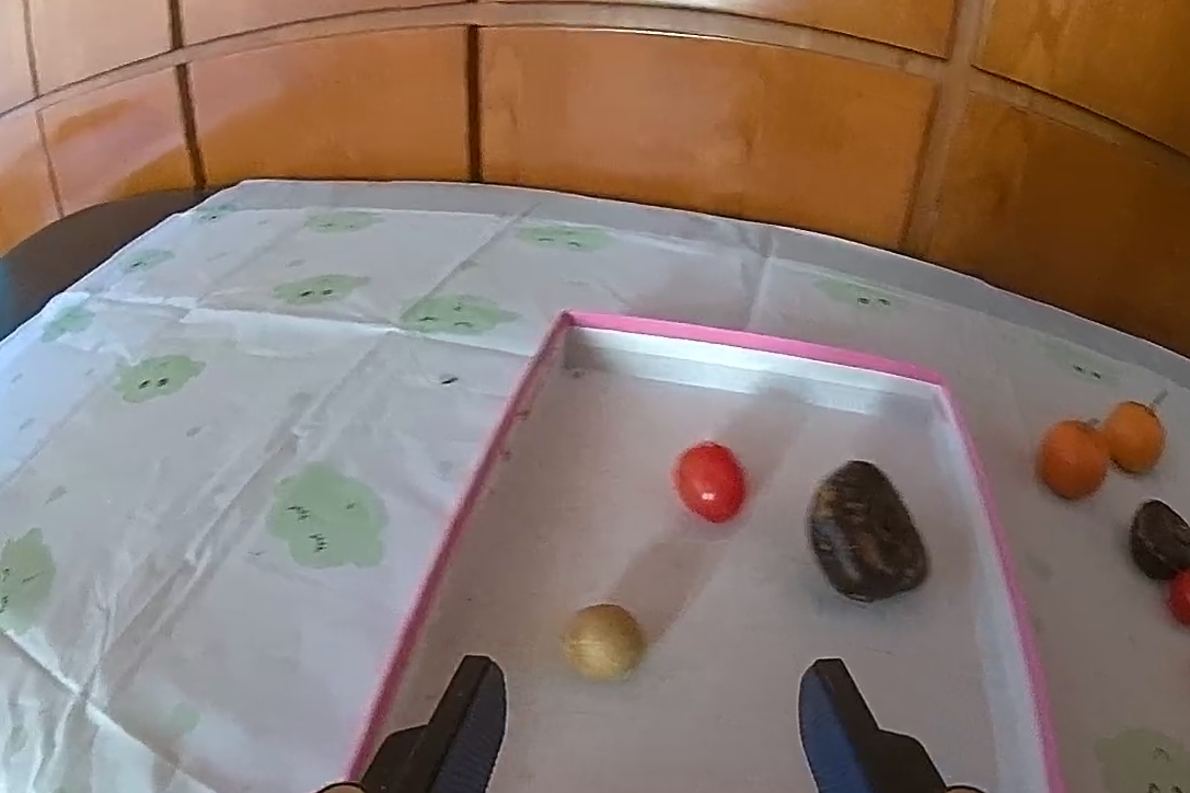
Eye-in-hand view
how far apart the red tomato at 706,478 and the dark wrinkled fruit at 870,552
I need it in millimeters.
~65 mm
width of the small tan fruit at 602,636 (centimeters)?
Roughly 2.3 cm.
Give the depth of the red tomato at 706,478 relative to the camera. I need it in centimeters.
Estimated at 24.2 cm.
